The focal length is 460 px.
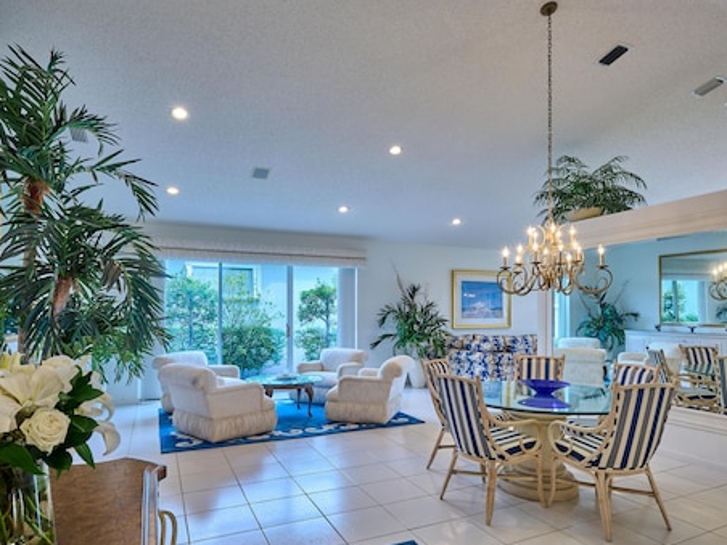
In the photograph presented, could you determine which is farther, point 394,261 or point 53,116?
point 394,261

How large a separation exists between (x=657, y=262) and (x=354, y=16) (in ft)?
12.1

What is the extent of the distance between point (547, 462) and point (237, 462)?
2.67m

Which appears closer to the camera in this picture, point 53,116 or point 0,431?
point 0,431

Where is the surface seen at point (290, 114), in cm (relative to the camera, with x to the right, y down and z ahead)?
(-70, -151, 460)

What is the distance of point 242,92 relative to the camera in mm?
4211

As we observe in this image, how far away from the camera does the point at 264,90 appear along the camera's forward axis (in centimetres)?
422

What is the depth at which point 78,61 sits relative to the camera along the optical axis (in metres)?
3.67

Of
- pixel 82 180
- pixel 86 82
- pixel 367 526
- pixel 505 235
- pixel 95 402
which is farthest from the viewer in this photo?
pixel 505 235

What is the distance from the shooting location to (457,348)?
26.3 ft

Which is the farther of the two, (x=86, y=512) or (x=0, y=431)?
(x=86, y=512)

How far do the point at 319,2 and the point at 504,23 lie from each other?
4.36ft

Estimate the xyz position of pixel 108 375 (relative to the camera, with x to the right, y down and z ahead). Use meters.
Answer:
(-3.57, 1.47, 6.46)

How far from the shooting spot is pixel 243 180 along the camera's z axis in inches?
229

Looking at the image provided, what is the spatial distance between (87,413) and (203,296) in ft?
22.0

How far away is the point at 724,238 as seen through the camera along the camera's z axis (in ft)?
12.7

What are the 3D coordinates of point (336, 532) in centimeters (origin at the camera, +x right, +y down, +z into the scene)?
(-16, 161, 269)

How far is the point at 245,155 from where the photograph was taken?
526 cm

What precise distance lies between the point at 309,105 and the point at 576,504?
405 cm

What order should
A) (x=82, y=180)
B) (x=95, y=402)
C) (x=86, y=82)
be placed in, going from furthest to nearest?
(x=82, y=180) > (x=86, y=82) > (x=95, y=402)

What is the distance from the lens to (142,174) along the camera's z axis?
5.53m

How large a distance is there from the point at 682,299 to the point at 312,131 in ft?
13.6

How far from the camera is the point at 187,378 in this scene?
477 cm
